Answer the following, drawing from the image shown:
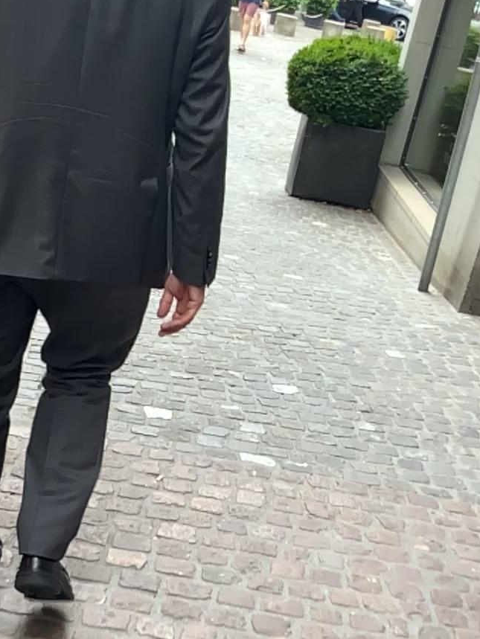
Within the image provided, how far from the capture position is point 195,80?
6.94 feet

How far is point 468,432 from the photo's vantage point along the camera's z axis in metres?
4.33

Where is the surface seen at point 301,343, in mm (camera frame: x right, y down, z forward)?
(252, 99, 4920)

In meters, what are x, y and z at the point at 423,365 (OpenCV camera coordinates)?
(0.76, 0.19, 4.97)

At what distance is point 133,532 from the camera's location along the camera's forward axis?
304cm

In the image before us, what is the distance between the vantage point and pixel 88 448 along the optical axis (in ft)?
7.72

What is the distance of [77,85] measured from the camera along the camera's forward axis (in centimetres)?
207

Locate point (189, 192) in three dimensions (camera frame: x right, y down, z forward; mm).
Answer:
(-93, -230, 2184)

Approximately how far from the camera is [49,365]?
2.36 meters

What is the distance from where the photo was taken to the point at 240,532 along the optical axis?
3149 millimetres

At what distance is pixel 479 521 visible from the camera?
3.56m

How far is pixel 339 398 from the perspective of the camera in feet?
14.3
